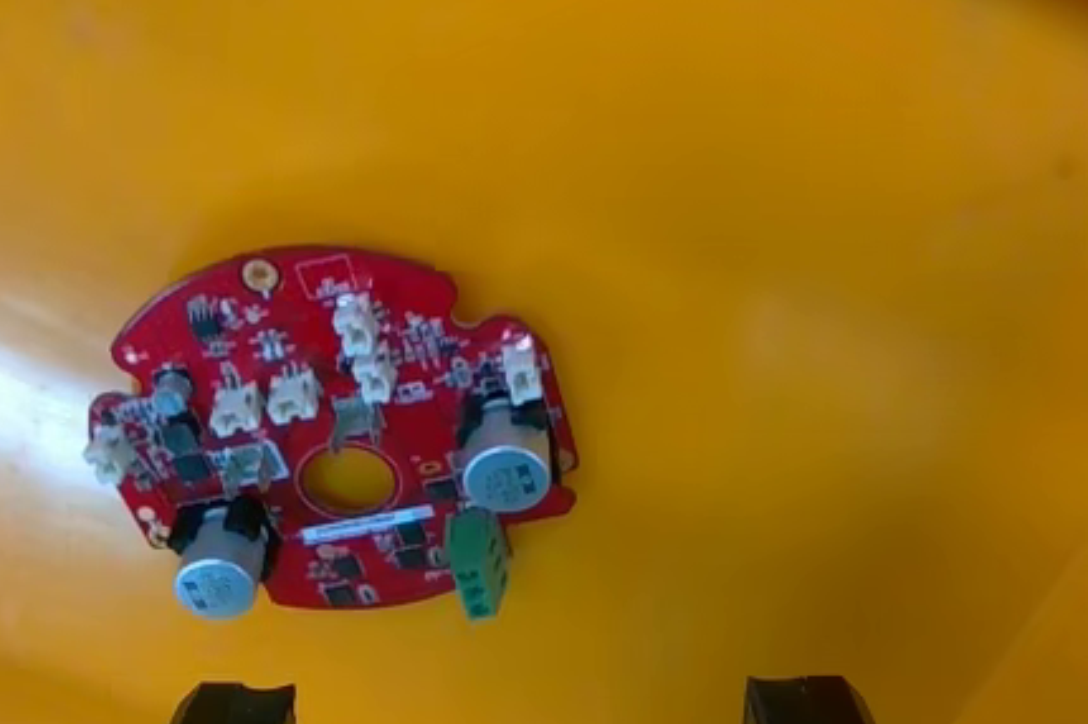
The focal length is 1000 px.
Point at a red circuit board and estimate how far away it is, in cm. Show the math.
Location: (259, 317)
Opposite edges: (92, 427), (570, 427)
Apparent size = 570 − 92 = 478 px
Physical size ≈ 9.2 cm
Depth = focal length × physical size ÷ apparent size = 1000 × 9.2 ÷ 478 = 19.2 cm
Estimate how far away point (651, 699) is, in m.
0.23
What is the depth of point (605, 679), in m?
0.23
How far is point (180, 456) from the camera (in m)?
0.19
